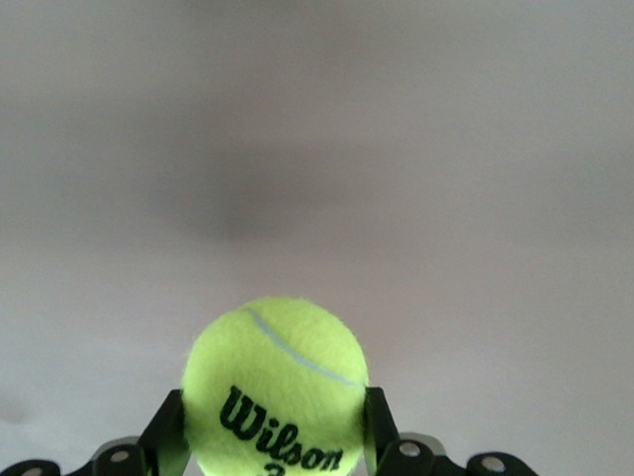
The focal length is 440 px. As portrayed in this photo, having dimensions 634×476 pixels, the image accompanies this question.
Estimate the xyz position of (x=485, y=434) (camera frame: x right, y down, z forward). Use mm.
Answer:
(178, 208, 464)

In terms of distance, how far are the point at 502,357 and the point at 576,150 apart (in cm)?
19.7

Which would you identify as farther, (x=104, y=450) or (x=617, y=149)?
(x=617, y=149)

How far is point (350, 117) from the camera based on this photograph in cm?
29.0

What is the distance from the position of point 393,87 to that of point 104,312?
0.347 metres

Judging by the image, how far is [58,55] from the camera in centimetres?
29.0

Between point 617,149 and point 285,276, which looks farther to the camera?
point 285,276

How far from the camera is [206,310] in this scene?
1.348ft

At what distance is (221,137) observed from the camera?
1.015ft

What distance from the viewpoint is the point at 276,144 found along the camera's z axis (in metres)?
0.307

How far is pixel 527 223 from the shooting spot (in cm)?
31.8

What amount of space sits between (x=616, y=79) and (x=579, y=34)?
0.117 feet

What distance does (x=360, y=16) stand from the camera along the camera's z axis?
255 mm

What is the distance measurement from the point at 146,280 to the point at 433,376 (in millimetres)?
285

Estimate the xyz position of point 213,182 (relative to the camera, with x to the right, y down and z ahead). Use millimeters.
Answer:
(-78, -42, 331)

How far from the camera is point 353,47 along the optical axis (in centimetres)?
26.5

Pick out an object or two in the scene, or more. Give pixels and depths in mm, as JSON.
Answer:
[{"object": "ball", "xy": [277, 417], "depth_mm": 120}]

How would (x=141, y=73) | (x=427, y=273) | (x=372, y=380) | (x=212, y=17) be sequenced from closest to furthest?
(x=212, y=17), (x=141, y=73), (x=427, y=273), (x=372, y=380)
